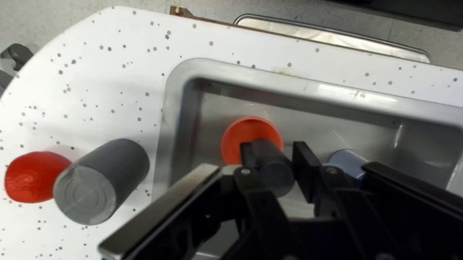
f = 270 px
Q1. will need to grip the grey cylinder seen at <95, 184>, how wide is it
Answer in centimetres. Answer in a sentence.
A1. That'd be about 4.1 cm.

Q2. Measure longest side of the grey cylinder seen at <95, 184>. Answer in centimetres. Answer in a sentence.
A2. I make the grey cylinder seen at <95, 184> about 7.4 cm.

Q3. Find the depth of the red cup seen at <251, 128>. Answer in centimetres. Answer in a sentence.
A3. Its depth is about 22.8 cm.

